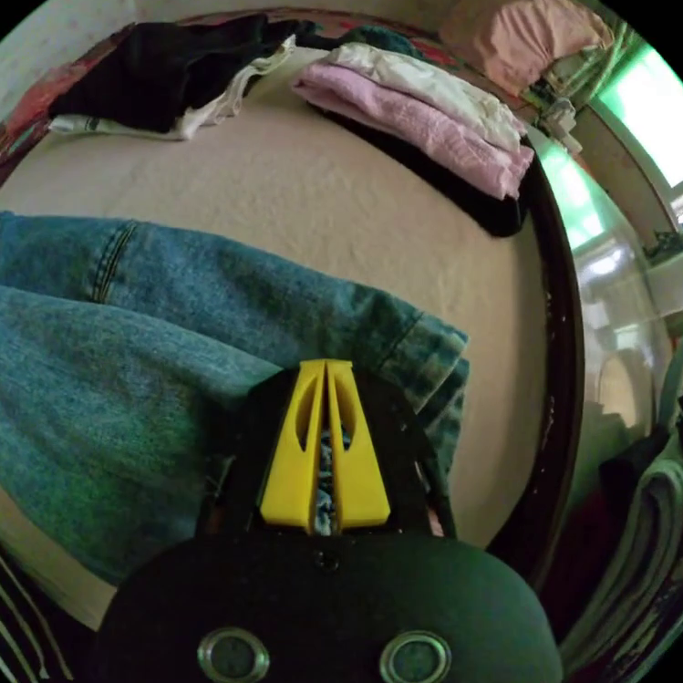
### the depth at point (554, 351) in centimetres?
Approximately 23.6cm

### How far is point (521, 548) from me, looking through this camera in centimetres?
Approximately 17.4cm

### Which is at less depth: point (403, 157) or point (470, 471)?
Point (470, 471)

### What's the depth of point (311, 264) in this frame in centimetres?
Approximately 21.2cm

